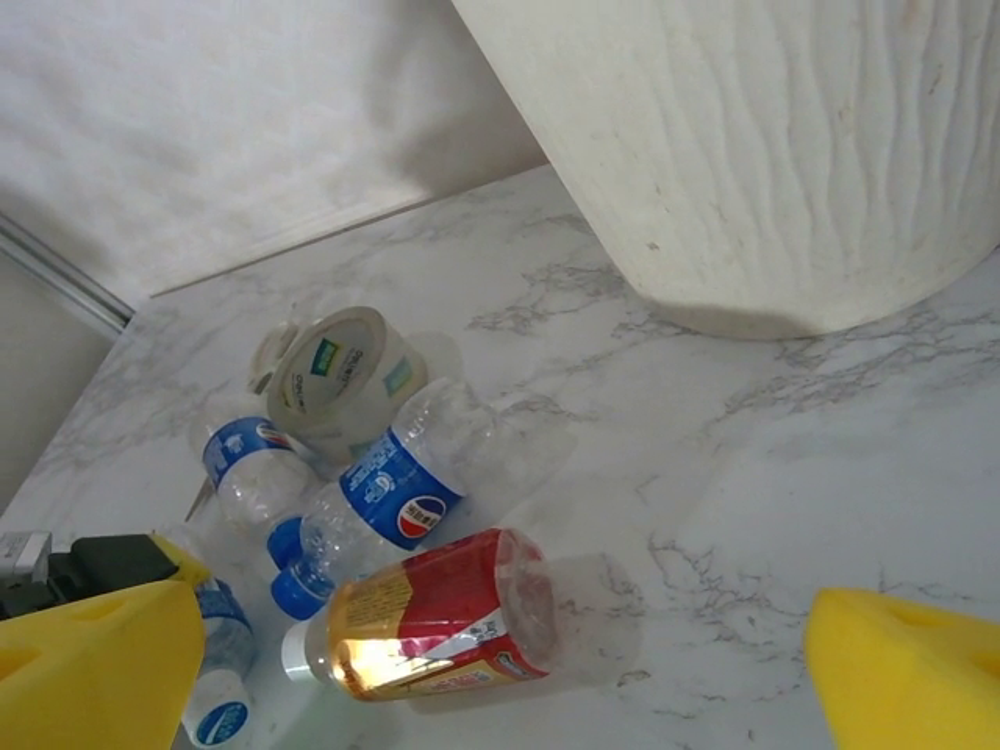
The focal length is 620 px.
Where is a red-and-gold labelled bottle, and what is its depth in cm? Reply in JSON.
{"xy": [457, 617], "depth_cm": 24.5}
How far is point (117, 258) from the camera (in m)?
0.744
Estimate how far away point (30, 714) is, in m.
0.062
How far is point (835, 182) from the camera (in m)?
0.227
